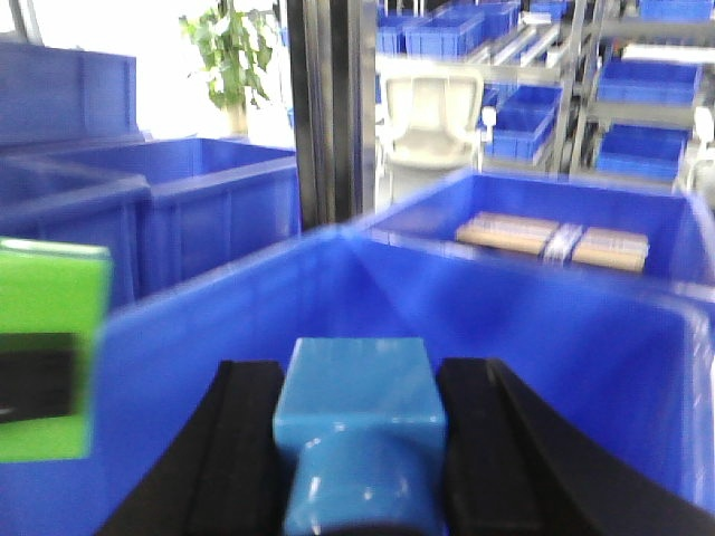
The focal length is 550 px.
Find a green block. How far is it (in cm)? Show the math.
Location: (53, 284)
Edges: (55, 242), (55, 458)
Span in pixels = 458 - 242 = 216 px
True span: about 6.6 cm
Depth = focal length * true span / span in pixels = 550 * 6.6 / 216 = 16.8 cm
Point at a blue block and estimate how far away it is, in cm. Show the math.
Location: (361, 421)
Edges: (275, 437), (445, 437)
Span in pixels = 445 - 275 = 170 px
True span: about 2.7 cm
Depth = focal length * true span / span in pixels = 550 * 2.7 / 170 = 8.7 cm
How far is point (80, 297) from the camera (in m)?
0.166
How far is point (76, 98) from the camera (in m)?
1.045
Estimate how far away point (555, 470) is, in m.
0.075
